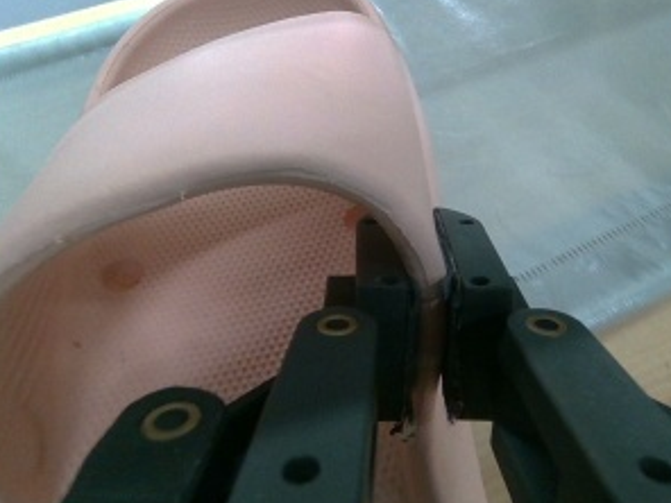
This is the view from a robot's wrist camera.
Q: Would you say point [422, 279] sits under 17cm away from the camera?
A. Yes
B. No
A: A. Yes
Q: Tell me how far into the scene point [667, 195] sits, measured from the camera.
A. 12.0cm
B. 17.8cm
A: B. 17.8cm
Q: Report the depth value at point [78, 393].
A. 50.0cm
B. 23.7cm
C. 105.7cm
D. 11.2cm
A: D. 11.2cm
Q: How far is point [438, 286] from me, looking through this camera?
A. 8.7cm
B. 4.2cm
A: A. 8.7cm
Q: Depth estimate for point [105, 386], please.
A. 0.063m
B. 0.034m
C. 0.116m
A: C. 0.116m
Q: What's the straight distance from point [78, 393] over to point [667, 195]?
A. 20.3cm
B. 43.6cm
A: A. 20.3cm
